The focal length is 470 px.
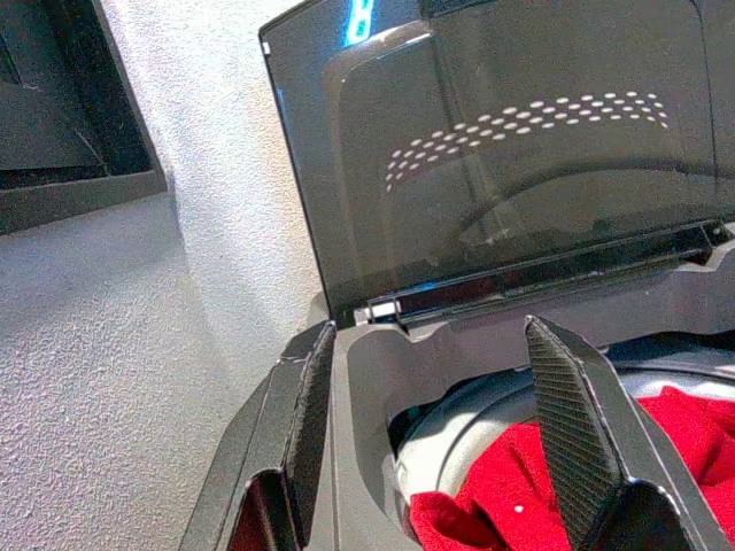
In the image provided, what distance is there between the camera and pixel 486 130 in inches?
17.11

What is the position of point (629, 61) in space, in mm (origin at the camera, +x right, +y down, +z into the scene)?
(241, -194, 422)

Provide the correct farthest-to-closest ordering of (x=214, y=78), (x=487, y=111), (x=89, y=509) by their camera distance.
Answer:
(x=214, y=78), (x=487, y=111), (x=89, y=509)

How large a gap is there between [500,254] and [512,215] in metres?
0.041

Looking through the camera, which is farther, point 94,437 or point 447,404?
point 447,404

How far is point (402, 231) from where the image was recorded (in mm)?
460

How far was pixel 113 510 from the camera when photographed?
0.342m

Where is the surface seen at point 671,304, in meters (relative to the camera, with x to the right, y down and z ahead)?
(0.293, 0.031, 0.444)

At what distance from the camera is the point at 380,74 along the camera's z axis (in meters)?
0.423

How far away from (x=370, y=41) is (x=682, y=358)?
0.439 m

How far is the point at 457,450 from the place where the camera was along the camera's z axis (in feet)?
1.561

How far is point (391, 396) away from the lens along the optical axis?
17.64 inches

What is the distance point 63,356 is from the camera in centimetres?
33.2

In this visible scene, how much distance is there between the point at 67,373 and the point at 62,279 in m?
0.072

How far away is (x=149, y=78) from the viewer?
0.575 m

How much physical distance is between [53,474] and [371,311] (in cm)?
27.6

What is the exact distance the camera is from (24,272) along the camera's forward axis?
0.314m

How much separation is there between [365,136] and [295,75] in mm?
84

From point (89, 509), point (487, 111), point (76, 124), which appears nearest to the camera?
point (89, 509)

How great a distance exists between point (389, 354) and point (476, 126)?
0.228 meters

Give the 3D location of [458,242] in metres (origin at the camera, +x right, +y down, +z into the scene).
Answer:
(0.091, -0.030, 0.467)

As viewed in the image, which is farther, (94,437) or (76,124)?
(76,124)
